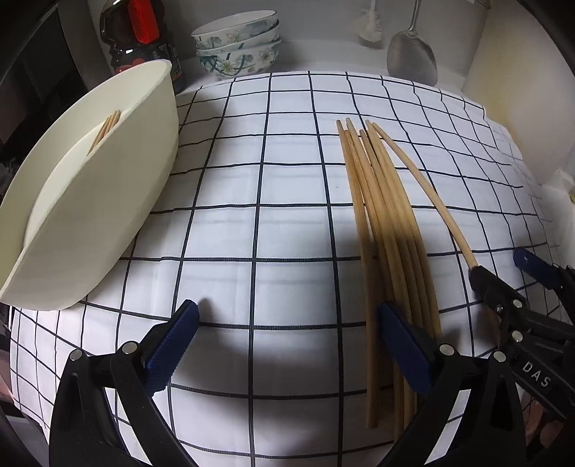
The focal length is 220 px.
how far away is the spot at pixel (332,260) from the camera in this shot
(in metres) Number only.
0.127
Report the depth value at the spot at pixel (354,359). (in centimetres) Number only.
10.1
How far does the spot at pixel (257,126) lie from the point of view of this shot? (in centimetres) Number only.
18.5
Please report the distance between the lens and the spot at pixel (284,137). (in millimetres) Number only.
177
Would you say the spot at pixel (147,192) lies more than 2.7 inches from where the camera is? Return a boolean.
true
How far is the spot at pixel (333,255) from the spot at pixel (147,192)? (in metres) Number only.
0.127
